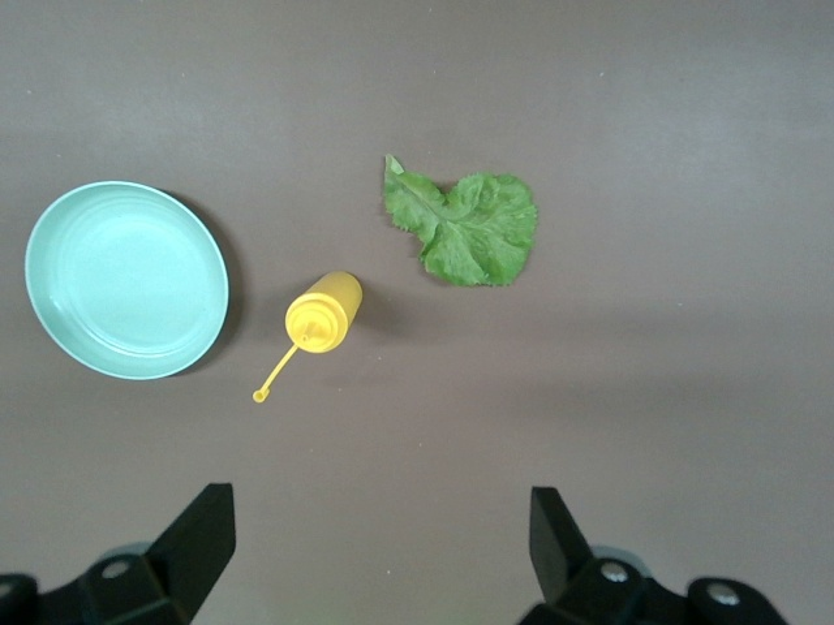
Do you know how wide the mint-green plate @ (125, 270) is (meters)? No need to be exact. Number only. 0.20
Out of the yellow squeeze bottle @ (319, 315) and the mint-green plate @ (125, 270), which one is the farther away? mint-green plate
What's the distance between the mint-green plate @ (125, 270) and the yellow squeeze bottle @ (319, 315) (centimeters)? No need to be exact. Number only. 27
